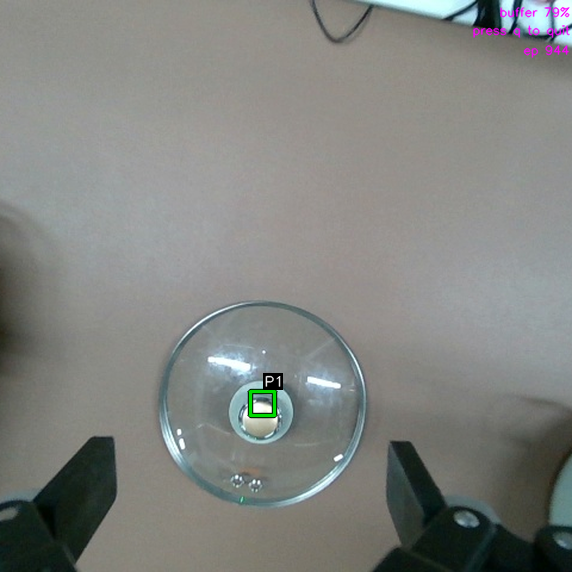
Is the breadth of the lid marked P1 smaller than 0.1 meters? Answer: No.
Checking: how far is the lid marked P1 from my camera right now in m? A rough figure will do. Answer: Around 0.50 meters.
